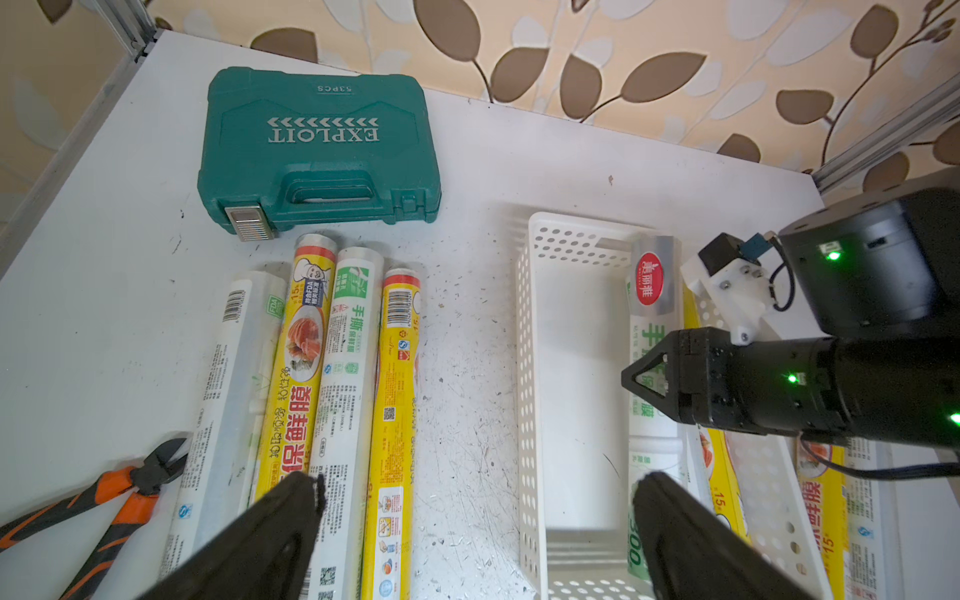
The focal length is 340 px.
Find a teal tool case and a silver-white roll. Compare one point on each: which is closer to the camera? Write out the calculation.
Teal tool case: pixel (318, 150), depth ≈ 37.1 cm
Silver-white roll: pixel (648, 290), depth ≈ 32.3 cm
Comparison: 32.3 < 37.1
Answer: silver-white roll
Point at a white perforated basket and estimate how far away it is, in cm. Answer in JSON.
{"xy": [577, 394], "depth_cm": 38.4}
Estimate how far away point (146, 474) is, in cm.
27.1
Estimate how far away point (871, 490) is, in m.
0.369
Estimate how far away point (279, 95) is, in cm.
38.9
